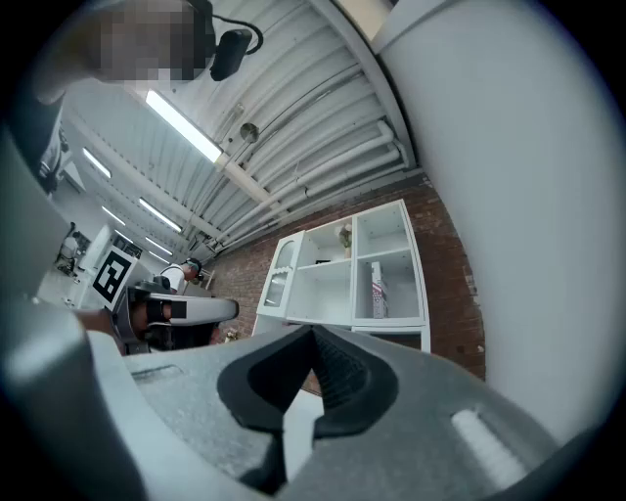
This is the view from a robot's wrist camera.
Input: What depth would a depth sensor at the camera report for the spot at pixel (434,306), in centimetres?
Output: 68.7 centimeters
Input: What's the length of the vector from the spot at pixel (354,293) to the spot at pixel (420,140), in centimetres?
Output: 152.1 centimeters
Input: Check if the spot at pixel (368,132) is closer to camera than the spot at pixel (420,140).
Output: no
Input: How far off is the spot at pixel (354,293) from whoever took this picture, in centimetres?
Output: 71.3 centimeters
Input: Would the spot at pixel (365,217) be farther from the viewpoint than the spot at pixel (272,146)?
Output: no
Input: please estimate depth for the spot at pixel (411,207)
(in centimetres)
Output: 112.5 centimeters
